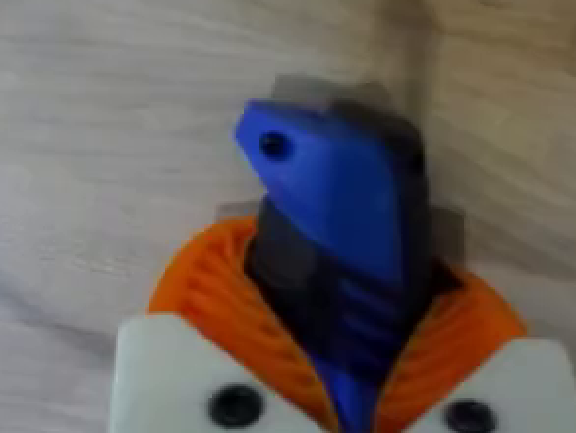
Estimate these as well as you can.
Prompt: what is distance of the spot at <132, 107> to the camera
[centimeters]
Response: Estimated at 18.8 cm.

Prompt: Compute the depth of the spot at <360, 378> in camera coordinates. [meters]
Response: Estimated at 0.176 m.

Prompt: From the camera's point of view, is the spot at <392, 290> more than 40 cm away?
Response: No.

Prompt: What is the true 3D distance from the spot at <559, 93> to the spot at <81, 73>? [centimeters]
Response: My estimate is 12.2 cm.

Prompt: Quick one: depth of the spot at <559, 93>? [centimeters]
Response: Close to 18.2 cm.

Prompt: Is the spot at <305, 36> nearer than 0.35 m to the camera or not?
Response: Yes.

